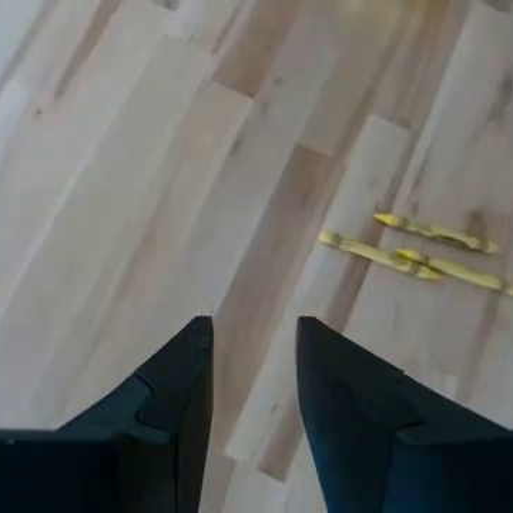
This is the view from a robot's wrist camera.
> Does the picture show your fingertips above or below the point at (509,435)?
Above
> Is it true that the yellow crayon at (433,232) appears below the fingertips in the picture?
No
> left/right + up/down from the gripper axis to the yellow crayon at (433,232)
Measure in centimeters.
Right 15.2 cm / down 4.3 cm
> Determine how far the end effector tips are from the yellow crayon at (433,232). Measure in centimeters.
Roughly 28.4 cm
